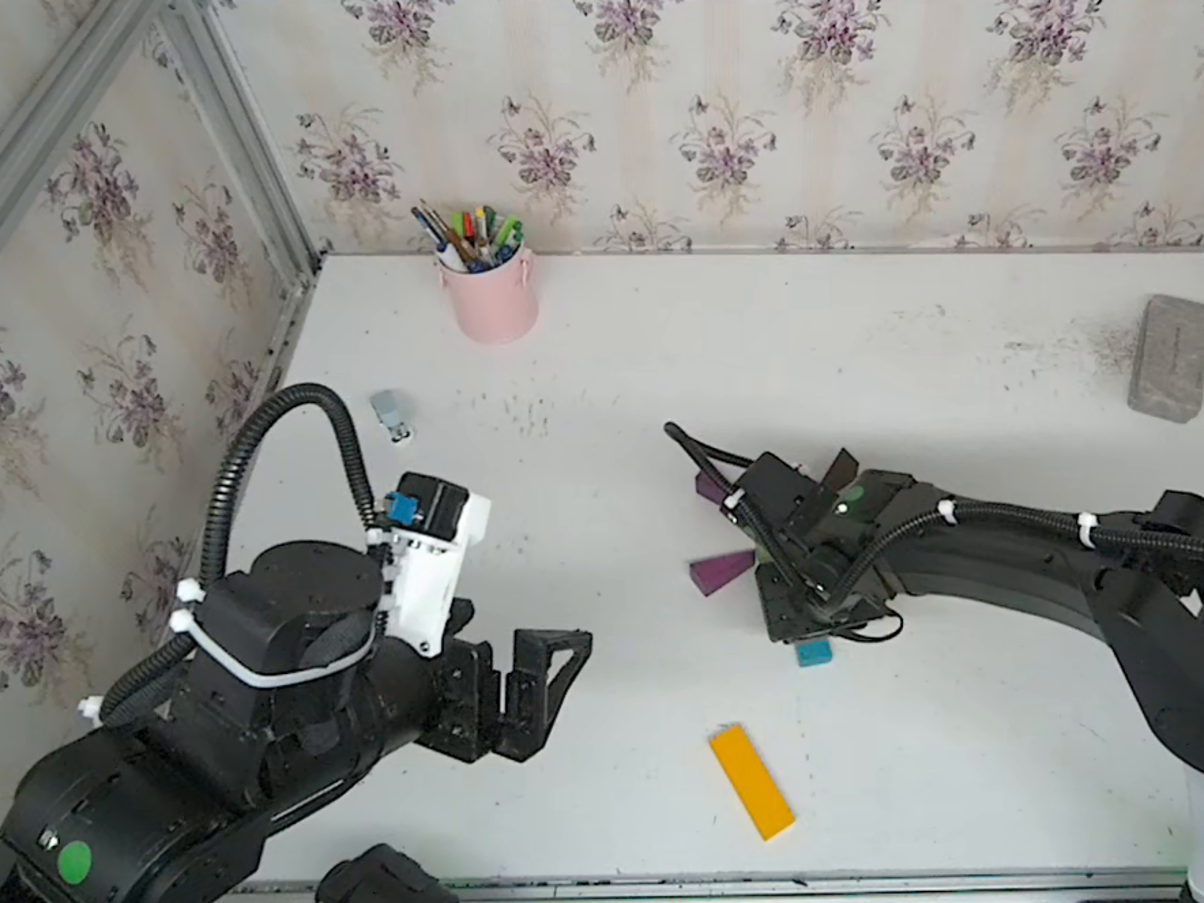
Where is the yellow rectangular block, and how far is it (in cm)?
(764, 806), 82.0 cm
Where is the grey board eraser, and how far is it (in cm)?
(1171, 343), 110.4 cm
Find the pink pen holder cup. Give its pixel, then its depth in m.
(492, 318), 1.129 m
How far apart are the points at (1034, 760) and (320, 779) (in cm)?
60.8
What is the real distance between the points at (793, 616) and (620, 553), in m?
0.217
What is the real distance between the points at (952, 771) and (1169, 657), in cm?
41.7
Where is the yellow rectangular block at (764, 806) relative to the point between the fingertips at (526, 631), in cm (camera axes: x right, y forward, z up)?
15.3, 19.1, -19.9
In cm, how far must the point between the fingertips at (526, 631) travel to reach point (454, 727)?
10.4
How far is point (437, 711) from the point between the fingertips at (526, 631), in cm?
10.5
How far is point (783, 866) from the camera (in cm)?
79.5
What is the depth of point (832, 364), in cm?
111.7
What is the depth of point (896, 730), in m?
0.862
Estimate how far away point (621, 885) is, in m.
0.802
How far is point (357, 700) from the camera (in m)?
0.486
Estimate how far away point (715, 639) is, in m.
0.945
